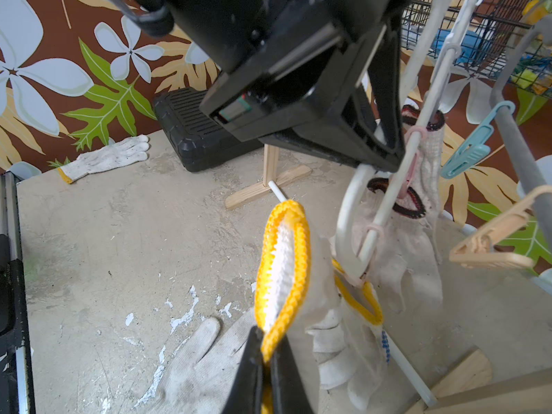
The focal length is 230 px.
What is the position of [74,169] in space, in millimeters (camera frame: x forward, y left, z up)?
(539, 489, 85)

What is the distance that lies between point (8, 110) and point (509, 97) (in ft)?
3.105

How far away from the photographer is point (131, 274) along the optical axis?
394 millimetres

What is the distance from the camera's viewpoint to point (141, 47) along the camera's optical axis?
1.861 ft

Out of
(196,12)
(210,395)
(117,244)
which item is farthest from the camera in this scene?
(117,244)

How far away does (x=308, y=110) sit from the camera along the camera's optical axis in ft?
0.266

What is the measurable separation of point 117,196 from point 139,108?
28.0 centimetres

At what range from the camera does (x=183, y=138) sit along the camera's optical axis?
1.683 ft

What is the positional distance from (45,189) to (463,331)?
85.4 cm

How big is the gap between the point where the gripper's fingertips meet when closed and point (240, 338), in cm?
27.2

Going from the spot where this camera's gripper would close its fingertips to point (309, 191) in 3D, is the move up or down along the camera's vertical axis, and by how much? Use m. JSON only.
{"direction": "up", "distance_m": 0.084}

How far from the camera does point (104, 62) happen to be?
0.535 m

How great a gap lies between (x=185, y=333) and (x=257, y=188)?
0.295 m

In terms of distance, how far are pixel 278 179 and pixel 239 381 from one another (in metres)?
0.499

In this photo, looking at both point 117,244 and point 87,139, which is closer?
point 117,244

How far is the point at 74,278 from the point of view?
1.261 ft

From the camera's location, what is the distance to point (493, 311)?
39.0cm

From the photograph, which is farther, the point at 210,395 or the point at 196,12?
the point at 210,395

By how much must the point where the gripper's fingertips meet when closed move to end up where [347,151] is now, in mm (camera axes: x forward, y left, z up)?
(15, -37, 75)

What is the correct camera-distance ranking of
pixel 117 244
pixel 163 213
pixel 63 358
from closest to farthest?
pixel 63 358 → pixel 117 244 → pixel 163 213

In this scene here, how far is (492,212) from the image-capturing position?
464 mm

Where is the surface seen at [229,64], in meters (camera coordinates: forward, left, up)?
(0.087, 0.018, 0.050)

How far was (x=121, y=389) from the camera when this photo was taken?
297 millimetres

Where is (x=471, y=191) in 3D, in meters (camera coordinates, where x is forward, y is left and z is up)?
(0.478, -0.385, 0.028)

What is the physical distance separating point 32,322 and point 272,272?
0.472 meters

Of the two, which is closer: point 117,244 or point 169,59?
point 117,244

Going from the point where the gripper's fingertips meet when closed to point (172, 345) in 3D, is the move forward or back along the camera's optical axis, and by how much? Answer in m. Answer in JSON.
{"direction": "forward", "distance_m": 0.237}
